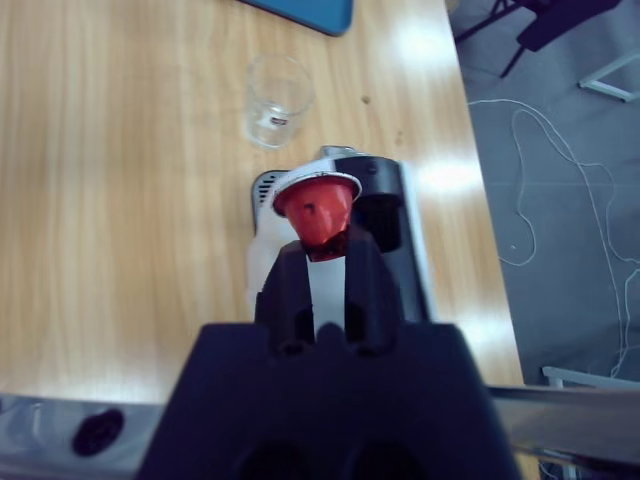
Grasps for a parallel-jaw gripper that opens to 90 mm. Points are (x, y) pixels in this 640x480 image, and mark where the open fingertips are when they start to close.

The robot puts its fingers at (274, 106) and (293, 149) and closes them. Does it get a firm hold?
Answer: Yes

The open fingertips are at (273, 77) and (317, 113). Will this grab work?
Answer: Yes

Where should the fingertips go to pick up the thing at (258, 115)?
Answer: [[276, 74], [316, 119]]

